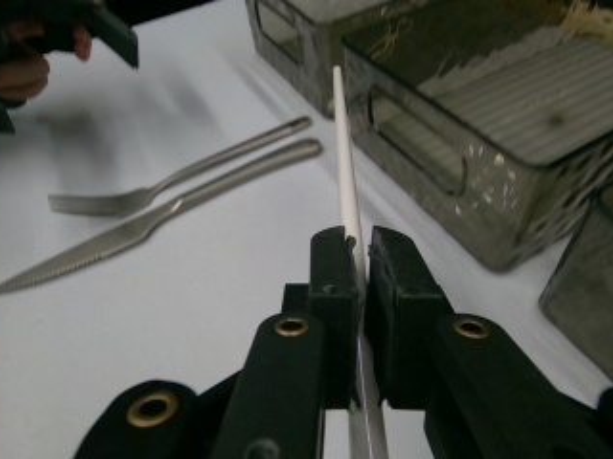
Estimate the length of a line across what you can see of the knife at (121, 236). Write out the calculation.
Actual size ~ 22.3 cm
Opposite edges: (7, 292), (318, 142)
Size in the image = sqrt((318 - 7)**2 + (292 - 142)**2) = 345 px
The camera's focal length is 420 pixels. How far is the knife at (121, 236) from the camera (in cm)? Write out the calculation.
Distance = focal length * actual size / size in the image = 420 * 22.3 / 345 = 27.1 cm
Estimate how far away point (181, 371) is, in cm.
20.8
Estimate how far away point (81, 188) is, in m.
0.312
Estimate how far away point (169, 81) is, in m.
0.400
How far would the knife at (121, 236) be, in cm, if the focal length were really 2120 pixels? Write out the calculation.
Distance = focal length * actual size / size in the image = 2120 * 22.3 / 345 = 137.0 cm
